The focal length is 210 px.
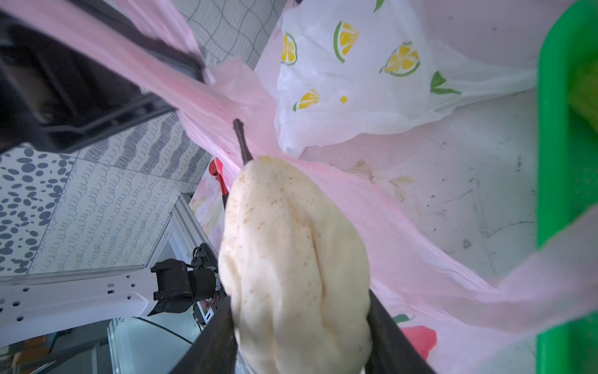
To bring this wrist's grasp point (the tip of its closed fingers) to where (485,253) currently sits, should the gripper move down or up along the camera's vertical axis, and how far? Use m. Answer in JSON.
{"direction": "down", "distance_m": 0.029}

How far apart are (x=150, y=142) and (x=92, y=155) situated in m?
0.12

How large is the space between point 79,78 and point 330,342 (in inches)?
5.79

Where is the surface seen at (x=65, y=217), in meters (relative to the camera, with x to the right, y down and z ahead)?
(-0.562, 0.078, 0.508)

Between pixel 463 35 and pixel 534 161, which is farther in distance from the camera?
pixel 463 35

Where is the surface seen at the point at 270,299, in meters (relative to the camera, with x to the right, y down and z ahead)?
(-0.008, 0.035, 0.067)

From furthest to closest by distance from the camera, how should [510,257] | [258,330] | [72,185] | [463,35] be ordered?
[72,185] > [463,35] > [510,257] > [258,330]

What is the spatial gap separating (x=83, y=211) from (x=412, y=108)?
29.73 inches

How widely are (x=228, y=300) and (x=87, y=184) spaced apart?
634mm

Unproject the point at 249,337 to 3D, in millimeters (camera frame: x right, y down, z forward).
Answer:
(-15, 47, 69)

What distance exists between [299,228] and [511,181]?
315mm

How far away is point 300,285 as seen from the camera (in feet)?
0.22

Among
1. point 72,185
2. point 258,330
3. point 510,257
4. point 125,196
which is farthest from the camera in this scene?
point 125,196

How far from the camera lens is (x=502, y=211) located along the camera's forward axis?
9.94 inches

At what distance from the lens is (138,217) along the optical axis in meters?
0.63

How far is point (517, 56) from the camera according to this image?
26.9cm

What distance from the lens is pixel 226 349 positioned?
7.6 cm

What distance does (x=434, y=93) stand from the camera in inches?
11.04

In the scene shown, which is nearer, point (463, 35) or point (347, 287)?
point (347, 287)

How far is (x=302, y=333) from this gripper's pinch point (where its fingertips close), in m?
0.03

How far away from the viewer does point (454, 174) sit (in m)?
0.28

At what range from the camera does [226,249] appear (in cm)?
8.1

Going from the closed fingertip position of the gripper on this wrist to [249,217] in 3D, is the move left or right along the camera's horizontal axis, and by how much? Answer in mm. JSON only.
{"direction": "left", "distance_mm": 17}

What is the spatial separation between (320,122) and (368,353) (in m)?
0.31

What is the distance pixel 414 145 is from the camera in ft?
1.05

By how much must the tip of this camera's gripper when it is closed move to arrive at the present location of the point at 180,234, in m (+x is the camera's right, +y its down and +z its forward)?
(-0.351, 0.096, 0.538)
